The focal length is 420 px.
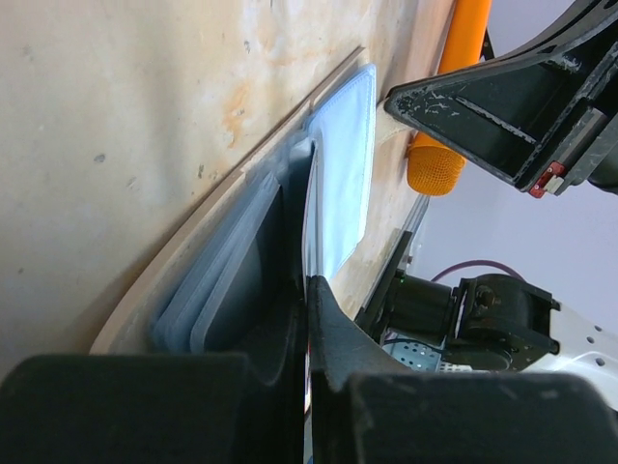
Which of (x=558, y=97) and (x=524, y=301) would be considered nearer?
(x=558, y=97)

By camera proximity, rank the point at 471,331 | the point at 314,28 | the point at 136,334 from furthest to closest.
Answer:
1. the point at 471,331
2. the point at 314,28
3. the point at 136,334

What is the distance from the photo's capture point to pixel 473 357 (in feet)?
1.257

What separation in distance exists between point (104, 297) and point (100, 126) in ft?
0.102

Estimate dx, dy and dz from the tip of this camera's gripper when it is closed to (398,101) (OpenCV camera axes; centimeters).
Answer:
(4.9, -8.9, 7.5)

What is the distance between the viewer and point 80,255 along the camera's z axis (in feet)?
0.225

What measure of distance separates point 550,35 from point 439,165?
0.450 feet

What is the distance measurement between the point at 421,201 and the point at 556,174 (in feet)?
1.259

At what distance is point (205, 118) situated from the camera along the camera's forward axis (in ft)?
0.296

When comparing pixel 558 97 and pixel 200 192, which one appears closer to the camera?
pixel 200 192

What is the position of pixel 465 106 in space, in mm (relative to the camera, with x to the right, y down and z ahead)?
(83, -67, 222)

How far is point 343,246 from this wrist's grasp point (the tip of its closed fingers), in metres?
0.055

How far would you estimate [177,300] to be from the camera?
8.9 centimetres

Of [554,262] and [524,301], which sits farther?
[554,262]

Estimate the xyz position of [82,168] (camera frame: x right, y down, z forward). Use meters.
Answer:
(-0.036, -0.010, 0.065)

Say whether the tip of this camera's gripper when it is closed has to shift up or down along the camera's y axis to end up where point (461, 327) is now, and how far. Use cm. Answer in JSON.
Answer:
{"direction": "down", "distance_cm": 6.9}

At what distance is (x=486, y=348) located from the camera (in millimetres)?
372

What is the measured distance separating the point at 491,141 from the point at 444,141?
2.5 cm

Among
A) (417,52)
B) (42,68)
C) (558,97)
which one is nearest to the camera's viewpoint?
(42,68)

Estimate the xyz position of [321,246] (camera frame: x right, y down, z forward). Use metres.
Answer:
(0.005, 0.006, 0.169)

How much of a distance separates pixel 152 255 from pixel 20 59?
0.043m

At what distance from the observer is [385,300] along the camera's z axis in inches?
16.03

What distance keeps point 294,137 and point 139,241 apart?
0.216 feet

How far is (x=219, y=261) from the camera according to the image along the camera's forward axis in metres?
0.098

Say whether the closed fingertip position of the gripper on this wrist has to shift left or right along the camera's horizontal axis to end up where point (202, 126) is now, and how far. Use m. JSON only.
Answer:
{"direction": "left", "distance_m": 0.022}

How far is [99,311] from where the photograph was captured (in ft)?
0.249

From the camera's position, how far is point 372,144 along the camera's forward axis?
0.195m
